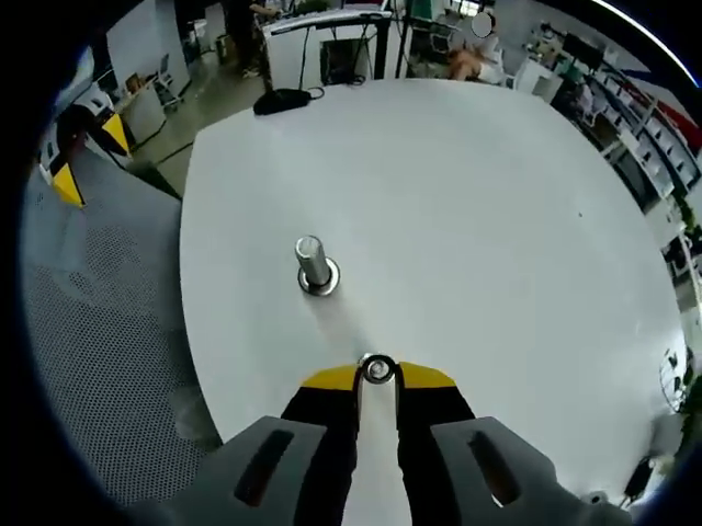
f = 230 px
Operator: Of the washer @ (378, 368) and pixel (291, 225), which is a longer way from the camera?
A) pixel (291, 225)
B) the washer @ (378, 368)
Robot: A
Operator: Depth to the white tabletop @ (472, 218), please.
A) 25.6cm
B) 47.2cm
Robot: A
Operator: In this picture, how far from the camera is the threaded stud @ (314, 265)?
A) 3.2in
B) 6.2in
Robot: B
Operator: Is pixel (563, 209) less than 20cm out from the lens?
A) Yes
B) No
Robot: B
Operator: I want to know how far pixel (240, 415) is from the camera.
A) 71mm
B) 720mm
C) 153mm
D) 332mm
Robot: C
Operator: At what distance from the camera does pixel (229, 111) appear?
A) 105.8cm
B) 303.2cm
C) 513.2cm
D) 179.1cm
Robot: D
